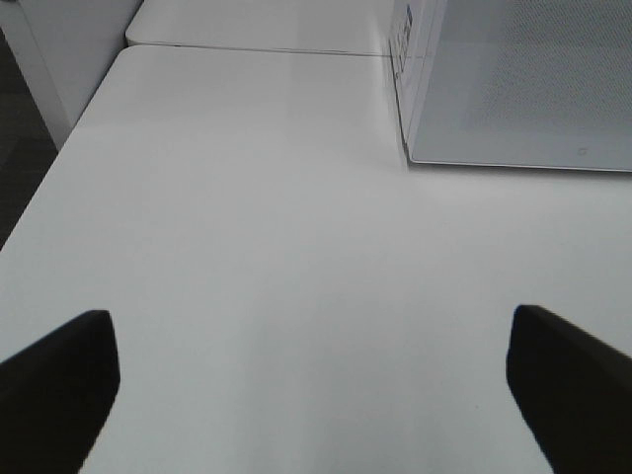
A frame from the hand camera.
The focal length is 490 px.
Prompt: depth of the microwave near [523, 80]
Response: 44.9 cm.

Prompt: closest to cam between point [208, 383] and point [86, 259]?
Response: Point [208, 383].

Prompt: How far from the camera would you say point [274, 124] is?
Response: 59.0 cm.

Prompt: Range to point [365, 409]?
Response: 35.6 cm.

